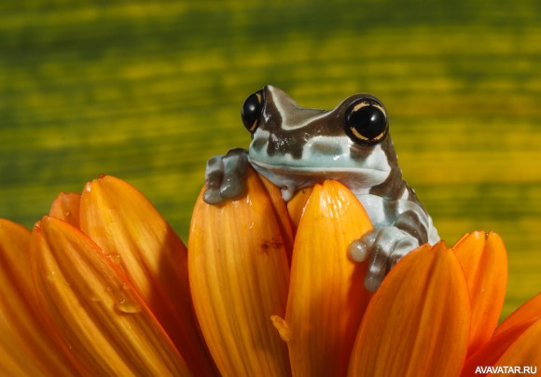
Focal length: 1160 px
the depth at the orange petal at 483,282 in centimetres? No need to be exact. About 15 cm
